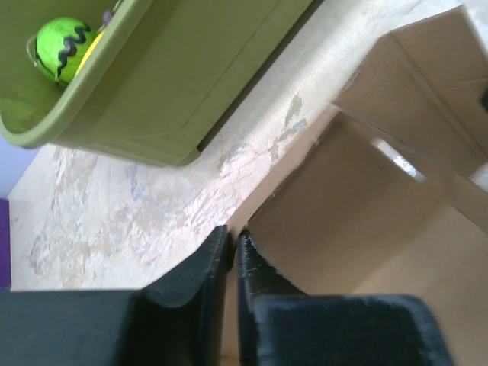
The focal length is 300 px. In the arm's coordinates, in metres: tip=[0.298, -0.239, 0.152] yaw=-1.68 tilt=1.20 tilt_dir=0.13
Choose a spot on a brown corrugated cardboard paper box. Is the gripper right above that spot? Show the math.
Brown corrugated cardboard paper box: pixel (349, 220)
Where the gripper would land: (318, 251)
Gap right in the picture ≈ 0.044 m
Gap up in the picture ≈ 0.012 m
Picture right, in the arm's axes = (cos(yaw), sin(yaw)) = (cos(-1.68), sin(-1.68)) = (-0.109, -0.994)
Picture up, in the arm's axes = (-sin(yaw), cos(yaw)) = (0.994, -0.109)
Move = gap right × picture right + gap up × picture up = 0.044 × (-0.109, -0.994) + 0.012 × (0.994, -0.109) = (0.007, -0.045) m
Goal = tip + move = (0.298, -0.239) + (0.007, -0.045) = (0.305, -0.284) m
Distance to move = √(0.007² + (-0.045)²) = 0.046 m
Lined up (within 0.02 m)? 0.046 ≥ 0.02, so no
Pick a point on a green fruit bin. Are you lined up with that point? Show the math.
Green fruit bin: pixel (170, 64)
Where the gripper would land: (318, 251)
Gap right in the picture ≈ -0.071 m
Gap up in the picture ≈ 0.141 m
Picture right, in the arm's axes = (cos(yaw), sin(yaw)) = (cos(-1.68), sin(-1.68)) = (-0.109, -0.994)
Picture up, in the arm's axes = (-sin(yaw), cos(yaw)) = (0.994, -0.109)
Move = gap right × picture right + gap up × picture up = -0.071 × (-0.109, -0.994) + 0.141 × (0.994, -0.109) = (0.148, 0.055) m
Goal = tip + move = (0.298, -0.239) + (0.148, 0.055) = (0.446, -0.184) m
Distance to move = √(0.148² + 0.055²) = 0.158 m
Lined up (within 0.02 m)? 0.158 ≥ 0.02, so no
